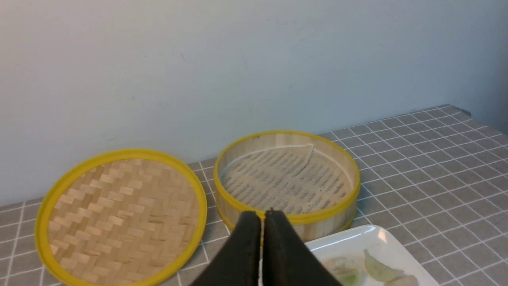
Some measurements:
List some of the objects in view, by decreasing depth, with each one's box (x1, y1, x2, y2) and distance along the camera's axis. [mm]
1. round bamboo basket: [214, 131, 360, 242]; 667 mm
2. round woven bamboo lid: [36, 150, 206, 286]; 599 mm
3. white tray: [306, 225, 439, 286]; 564 mm
4. beige dumpling: [322, 257, 366, 286]; 515 mm
5. beige dumpling: [364, 249, 404, 282]; 512 mm

